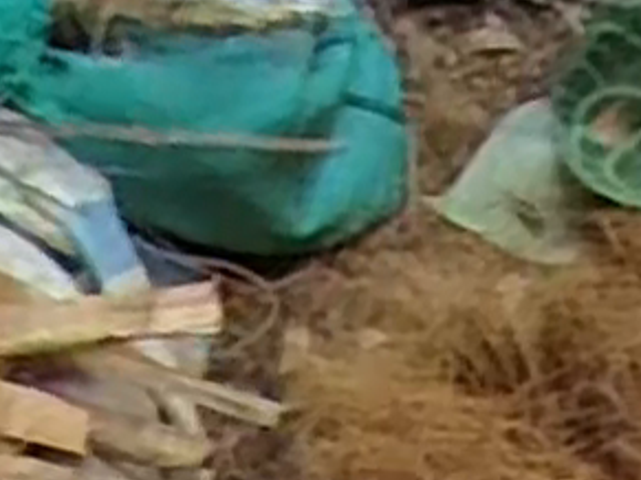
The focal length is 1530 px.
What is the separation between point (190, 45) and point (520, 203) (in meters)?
0.271

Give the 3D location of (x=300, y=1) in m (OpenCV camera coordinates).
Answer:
(-0.011, -0.129, 0.828)

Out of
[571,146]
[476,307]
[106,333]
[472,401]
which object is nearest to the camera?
[106,333]

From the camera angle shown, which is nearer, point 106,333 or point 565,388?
point 106,333

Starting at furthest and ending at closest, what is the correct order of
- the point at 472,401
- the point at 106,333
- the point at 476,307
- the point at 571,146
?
the point at 571,146 > the point at 476,307 > the point at 472,401 > the point at 106,333

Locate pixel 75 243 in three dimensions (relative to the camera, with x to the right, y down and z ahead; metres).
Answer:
(-0.119, 0.002, 0.737)

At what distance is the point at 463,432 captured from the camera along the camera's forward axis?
30.01 inches

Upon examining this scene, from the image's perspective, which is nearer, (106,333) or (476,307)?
(106,333)

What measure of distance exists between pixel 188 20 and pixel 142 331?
220 mm

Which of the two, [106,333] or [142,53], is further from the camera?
[142,53]

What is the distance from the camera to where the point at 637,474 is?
2.510ft

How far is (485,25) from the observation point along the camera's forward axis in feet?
3.847

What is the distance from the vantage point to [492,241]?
96.3 centimetres

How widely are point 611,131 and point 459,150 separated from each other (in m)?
0.099

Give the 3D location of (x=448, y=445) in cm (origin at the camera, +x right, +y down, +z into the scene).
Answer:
(6.2, 10.0, 74.3)

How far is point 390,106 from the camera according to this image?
100.1 centimetres

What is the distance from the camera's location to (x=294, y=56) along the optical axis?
827 mm

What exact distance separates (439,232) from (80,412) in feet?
1.208

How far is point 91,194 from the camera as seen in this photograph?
2.467 feet

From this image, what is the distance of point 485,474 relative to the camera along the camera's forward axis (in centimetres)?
72.0

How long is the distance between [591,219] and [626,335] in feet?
0.461

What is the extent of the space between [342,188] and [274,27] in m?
0.124

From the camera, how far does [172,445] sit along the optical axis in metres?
0.657
